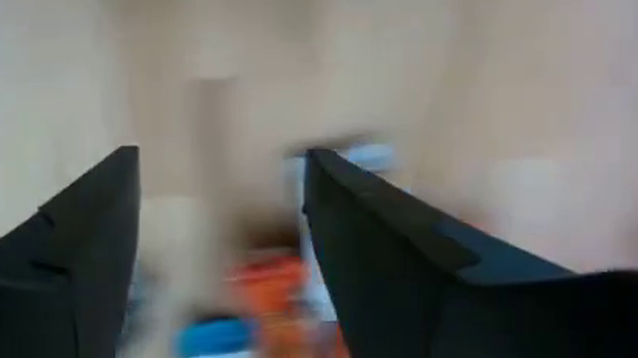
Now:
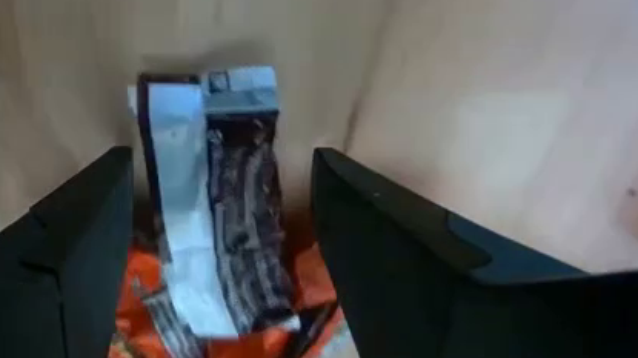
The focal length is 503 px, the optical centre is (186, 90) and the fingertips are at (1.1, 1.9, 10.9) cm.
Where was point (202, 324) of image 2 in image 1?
[329, 314]
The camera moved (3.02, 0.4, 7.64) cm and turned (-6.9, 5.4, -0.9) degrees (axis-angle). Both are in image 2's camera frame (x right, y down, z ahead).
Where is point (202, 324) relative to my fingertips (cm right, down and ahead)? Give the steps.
In image 1: (329, 314)
Lens distortion: small
With the camera's turn undone = (329, 314) rotated by (6.9, -5.4, 0.9) degrees = (271, 243)
Shift in y = 243 - 324 = -81 px
Pixels from centre = 243 - 90 = 153 px
Depth = (focal length * move down - pixels from centre * move ahead) / shift = (503 * 0.4 - 153 * 7.64) / (-81) = (201.2 - 1168.92) / (-81) = -967.72 / (-81) = 11.9 cm
Right of the camera = (x - centre x) * depth / focal length = (202 - 186) * 11.9 / 503 = 0.4 cm
Down from the camera = (y - centre y) * depth / focal length = (324 - 90) * 11.9 / 503 = 5.5 cm
From the fingertips = (right, down, depth) - fingertips = (0.4, 5.5, 11.9) - (1.1, 1.9, 10.9) = (-0.7, 3.6, 1.0) cm
Would the fingertips close on that exact spot? no
